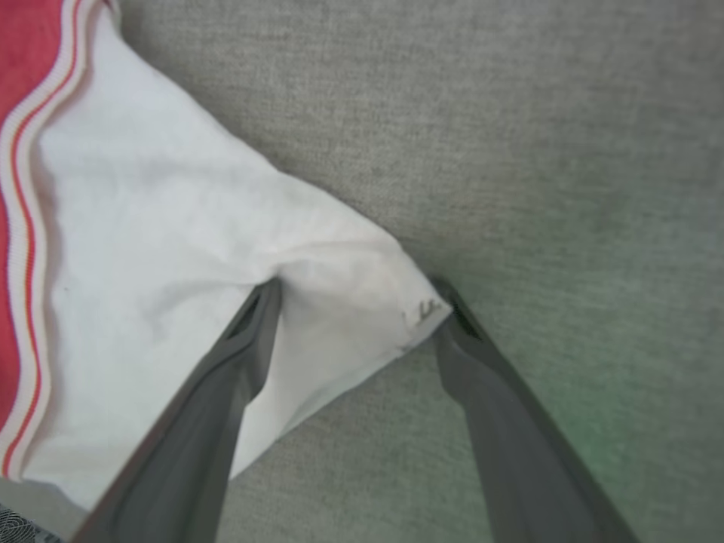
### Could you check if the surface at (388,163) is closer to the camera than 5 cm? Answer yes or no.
no

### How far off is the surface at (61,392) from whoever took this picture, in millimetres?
The depth is 126 mm.

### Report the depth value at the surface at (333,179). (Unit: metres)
0.093 m from the camera.

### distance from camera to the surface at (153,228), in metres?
Estimated at 0.104 m.

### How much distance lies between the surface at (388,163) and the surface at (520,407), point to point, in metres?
I get 0.059 m.

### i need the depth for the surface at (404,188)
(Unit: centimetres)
About 8.9 cm.

